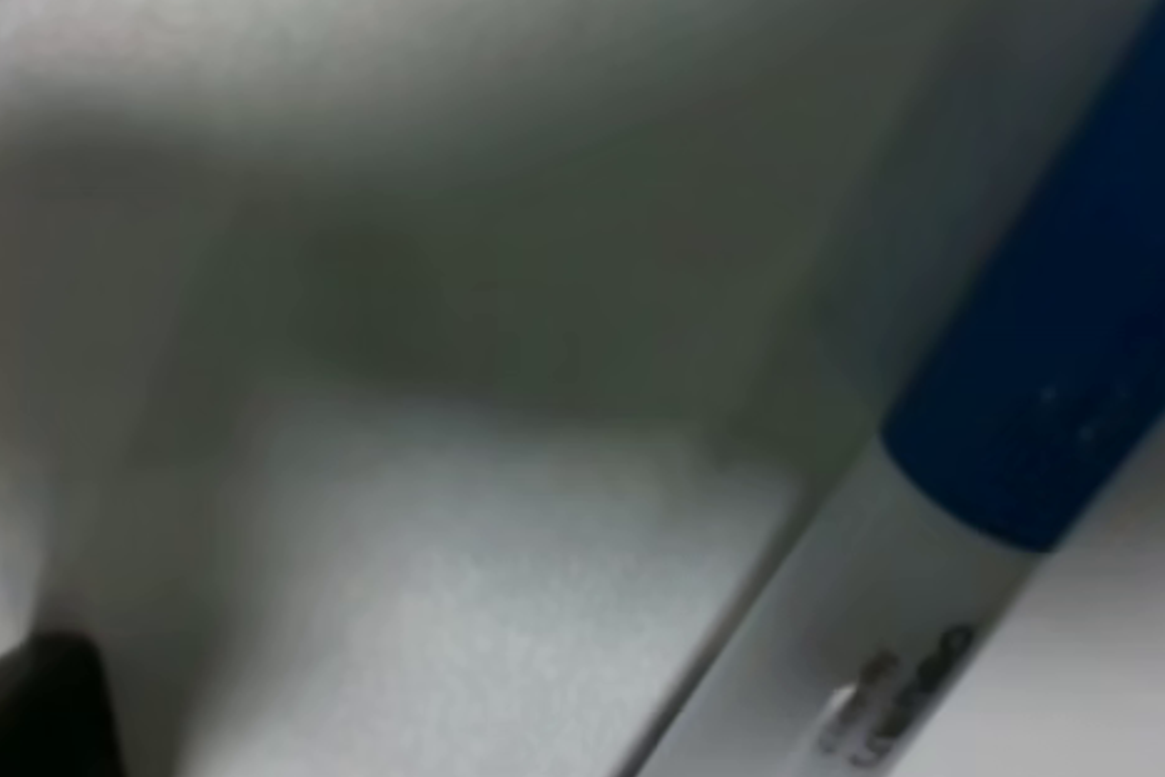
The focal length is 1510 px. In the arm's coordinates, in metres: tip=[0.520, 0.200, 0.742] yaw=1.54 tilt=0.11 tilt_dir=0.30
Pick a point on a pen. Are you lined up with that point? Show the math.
Pen: at (957, 581)
Where the gripper would land: (711, 731)
Offset right in the image ≈ 0.016 m
Offset up in the image ≈ 0.024 m
Image right, in the arm's axes = (cos(yaw), sin(yaw)) = (cos(1.54), sin(1.54)) = (0.031, 1.000)
Image up, in the arm's axes = (-sin(yaw), cos(yaw)) = (-1.000, 0.031)
Move = offset right × image right + offset up × image up = 0.016 × (0.031, 1.000) + 0.024 × (-1.000, 0.031) = (-0.024, 0.017) m
New position = tip + move = (0.520, 0.200) + (-0.024, 0.017) = (0.496, 0.217) m
Length of the move = √((-0.024)² + 0.017²) = 0.029 m
Lined up (within 0.02 m)? 0.029 ≥ 0.02, so no
